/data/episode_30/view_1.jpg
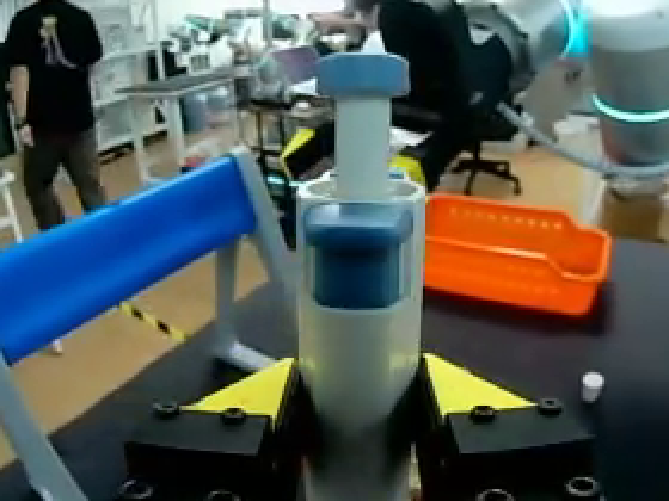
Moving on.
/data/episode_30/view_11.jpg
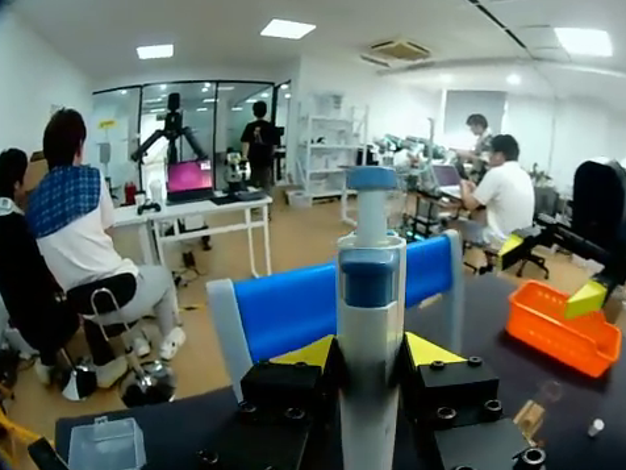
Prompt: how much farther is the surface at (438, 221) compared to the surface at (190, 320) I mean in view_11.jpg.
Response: 0.96 meters

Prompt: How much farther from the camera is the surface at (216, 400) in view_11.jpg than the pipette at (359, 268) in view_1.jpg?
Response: 0.29 meters

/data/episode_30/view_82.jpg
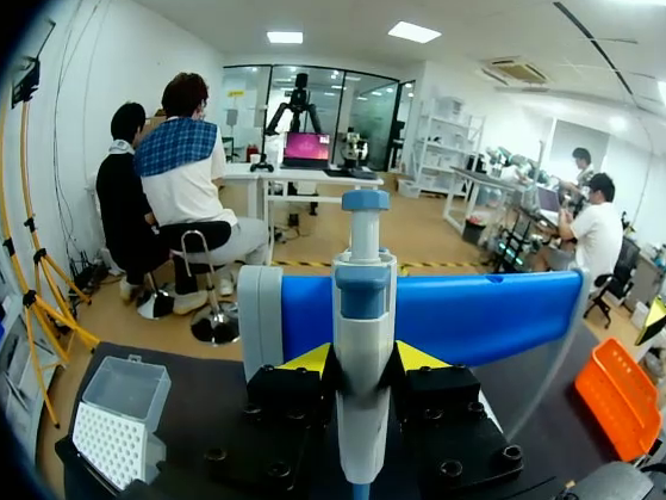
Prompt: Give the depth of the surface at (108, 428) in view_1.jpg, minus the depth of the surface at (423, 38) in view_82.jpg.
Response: -1.96 meters

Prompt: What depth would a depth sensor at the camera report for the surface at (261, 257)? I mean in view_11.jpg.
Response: 2.73 meters

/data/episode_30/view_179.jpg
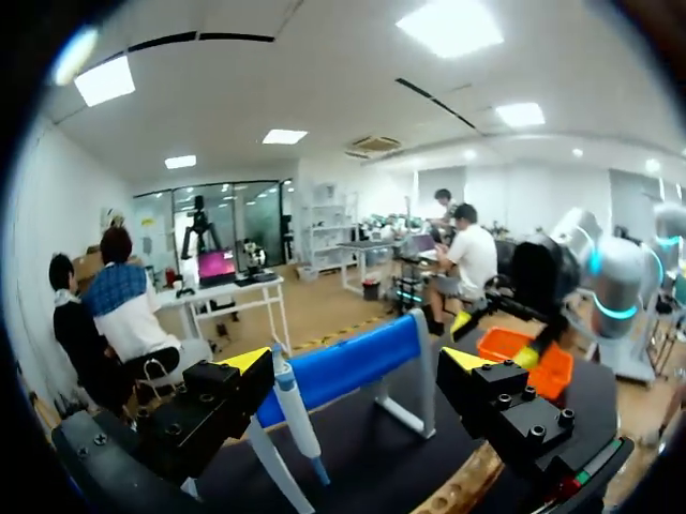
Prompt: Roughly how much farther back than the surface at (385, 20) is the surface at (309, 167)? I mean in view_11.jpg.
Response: 2.00 meters

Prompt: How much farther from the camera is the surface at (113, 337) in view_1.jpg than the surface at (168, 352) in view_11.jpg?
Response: 0.54 meters

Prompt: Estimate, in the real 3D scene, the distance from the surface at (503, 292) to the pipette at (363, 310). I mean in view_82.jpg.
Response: 0.11 meters

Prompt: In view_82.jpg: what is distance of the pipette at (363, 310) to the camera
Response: 0.08 meters

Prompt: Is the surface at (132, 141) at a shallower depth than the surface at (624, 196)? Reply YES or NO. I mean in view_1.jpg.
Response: NO

